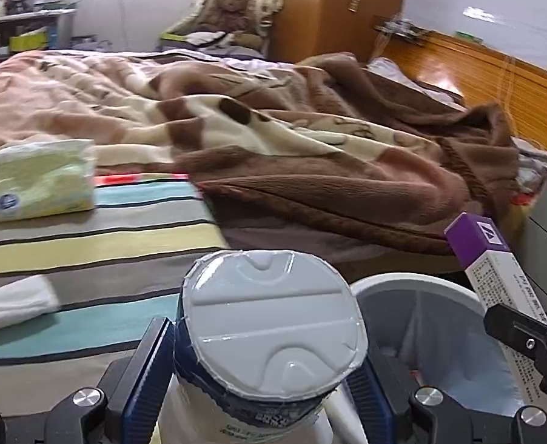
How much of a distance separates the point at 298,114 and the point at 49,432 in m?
0.96

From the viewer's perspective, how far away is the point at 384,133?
0.95 meters

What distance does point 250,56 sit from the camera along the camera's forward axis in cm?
222.7

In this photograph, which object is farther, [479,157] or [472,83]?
[472,83]

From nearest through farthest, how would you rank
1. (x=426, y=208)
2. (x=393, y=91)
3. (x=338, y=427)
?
(x=338, y=427), (x=426, y=208), (x=393, y=91)

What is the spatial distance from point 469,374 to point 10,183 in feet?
1.84

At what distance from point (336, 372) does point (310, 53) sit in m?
2.15

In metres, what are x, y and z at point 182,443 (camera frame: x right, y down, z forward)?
(-0.031, 0.077, 0.110)

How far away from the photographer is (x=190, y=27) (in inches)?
87.70

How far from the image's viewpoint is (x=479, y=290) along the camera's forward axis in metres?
0.19

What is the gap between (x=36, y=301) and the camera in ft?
0.81

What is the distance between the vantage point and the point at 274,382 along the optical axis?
0.267 feet

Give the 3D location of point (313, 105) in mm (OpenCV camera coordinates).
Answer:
(125, -357, 1105)

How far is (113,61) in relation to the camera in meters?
1.17

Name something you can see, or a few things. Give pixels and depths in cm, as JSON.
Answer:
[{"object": "striped table", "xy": [22, 252], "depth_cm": 31.0}, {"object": "white trash bin", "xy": [434, 294], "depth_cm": 38.0}, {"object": "brown blanket", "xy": [295, 143], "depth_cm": 77.1}, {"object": "folded tissue", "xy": [0, 312], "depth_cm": 22.4}, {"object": "white yogurt cup", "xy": [270, 337], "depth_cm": 8.9}, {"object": "tissue pack", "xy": [40, 179], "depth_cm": 35.9}]

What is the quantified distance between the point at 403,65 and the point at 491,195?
4.436ft

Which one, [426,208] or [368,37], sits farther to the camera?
[368,37]

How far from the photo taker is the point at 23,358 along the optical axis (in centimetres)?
21.9
